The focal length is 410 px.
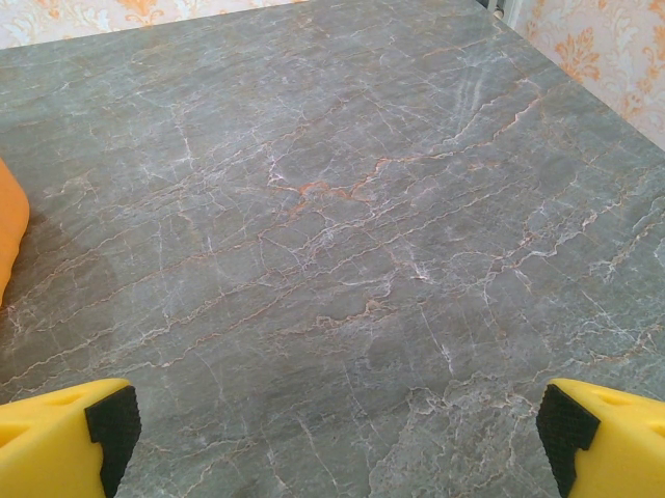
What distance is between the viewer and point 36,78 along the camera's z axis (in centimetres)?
32.1

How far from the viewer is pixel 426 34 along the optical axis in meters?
0.339

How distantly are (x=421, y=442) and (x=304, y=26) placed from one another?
0.346 metres

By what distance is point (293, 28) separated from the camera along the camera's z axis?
14.03 inches

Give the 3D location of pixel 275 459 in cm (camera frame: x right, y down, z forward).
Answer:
(-2.2, 7.6, 14.4)

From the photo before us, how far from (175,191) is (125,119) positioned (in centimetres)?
9.1

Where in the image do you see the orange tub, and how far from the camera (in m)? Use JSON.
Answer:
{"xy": [8, 229], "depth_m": 0.200}

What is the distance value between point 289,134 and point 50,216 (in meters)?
0.145

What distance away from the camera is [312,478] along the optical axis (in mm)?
139

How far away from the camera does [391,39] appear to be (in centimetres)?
33.5

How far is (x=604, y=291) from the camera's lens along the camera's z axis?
180 millimetres

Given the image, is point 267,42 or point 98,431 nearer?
point 98,431

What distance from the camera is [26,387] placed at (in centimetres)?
16.4

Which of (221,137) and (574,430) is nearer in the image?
(574,430)

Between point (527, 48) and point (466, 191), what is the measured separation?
17.8 cm

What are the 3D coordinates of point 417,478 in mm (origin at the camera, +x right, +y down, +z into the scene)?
(27, 80, 138)

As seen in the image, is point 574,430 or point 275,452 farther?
point 275,452

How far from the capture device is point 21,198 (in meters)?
0.216
